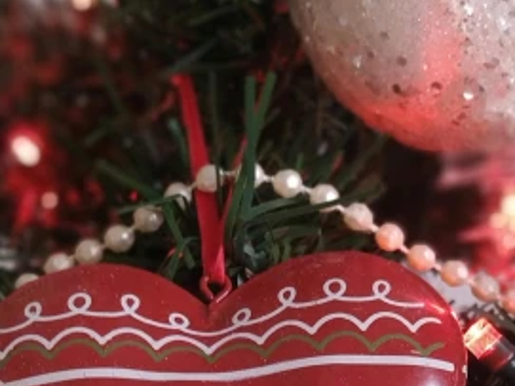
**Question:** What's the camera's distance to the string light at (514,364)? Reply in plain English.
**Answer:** In camera coordinates, the string light at (514,364) has a depth of 26.9 centimeters.

